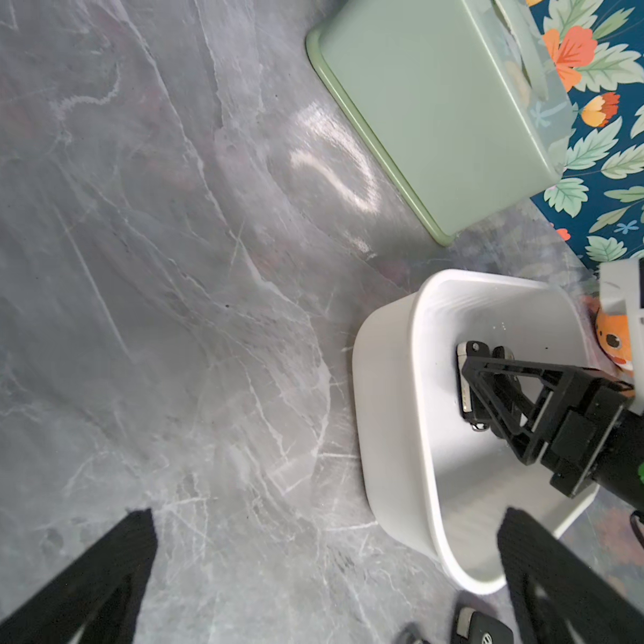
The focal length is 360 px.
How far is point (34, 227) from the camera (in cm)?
14.6
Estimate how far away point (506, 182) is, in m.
0.260
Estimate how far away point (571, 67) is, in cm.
36.6
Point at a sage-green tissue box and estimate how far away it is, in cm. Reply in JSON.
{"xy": [438, 112], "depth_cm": 24.8}
